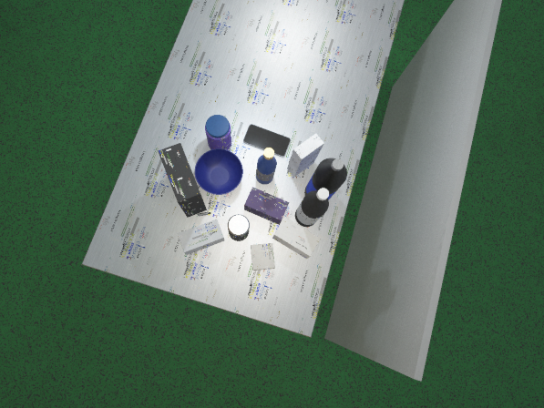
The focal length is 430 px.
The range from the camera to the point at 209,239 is 1.30 m.
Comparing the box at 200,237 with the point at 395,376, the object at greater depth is the point at 395,376.
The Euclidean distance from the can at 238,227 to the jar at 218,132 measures 0.29 m.
